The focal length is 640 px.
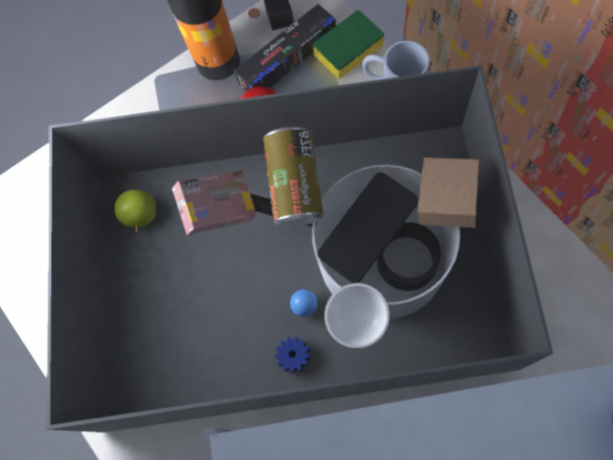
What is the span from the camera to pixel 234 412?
2.949 feet

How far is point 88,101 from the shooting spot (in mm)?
2205

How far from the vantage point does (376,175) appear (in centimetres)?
85.6

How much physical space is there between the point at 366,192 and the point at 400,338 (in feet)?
0.747

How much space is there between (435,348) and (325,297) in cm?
17.8

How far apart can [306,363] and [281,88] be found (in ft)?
1.523

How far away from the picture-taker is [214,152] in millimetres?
1015

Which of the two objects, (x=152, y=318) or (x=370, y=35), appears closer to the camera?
(x=152, y=318)

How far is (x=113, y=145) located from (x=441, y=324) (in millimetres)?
549

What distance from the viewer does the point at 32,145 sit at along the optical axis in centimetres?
216.7

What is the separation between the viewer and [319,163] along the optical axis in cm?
102.5

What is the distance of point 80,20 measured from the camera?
2317 mm

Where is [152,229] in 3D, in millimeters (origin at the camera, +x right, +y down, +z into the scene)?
(-239, -1, 1011)

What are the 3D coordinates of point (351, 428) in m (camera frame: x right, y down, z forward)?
(0.036, 0.158, 0.507)

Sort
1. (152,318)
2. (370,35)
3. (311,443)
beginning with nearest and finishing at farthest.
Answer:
1. (311,443)
2. (152,318)
3. (370,35)

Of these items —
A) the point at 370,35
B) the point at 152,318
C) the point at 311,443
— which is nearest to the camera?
the point at 311,443

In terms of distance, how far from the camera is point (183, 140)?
965mm

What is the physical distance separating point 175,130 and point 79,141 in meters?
0.136

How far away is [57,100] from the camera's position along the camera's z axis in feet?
7.270

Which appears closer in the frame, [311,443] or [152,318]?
[311,443]

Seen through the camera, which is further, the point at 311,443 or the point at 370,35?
the point at 370,35

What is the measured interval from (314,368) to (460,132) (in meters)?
0.441

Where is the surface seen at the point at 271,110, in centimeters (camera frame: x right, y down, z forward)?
(-5.0, -17.0, 91.3)
